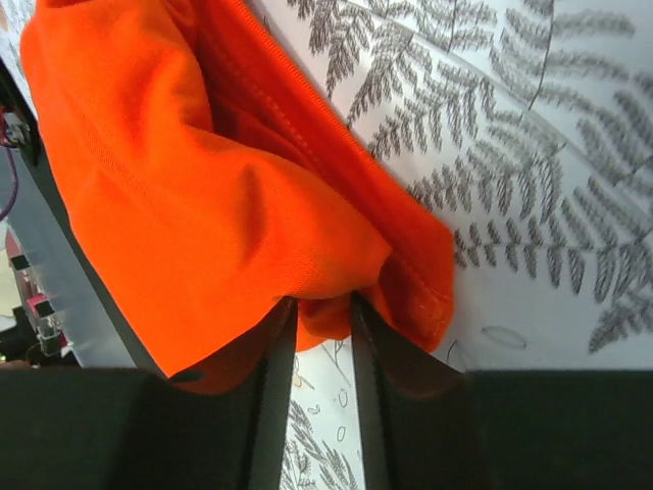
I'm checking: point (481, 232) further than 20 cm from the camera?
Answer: nope
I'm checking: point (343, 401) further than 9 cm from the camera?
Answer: yep
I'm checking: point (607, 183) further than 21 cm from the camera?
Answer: nope
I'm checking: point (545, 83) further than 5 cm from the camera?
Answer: yep
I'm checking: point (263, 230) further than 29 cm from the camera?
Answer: nope
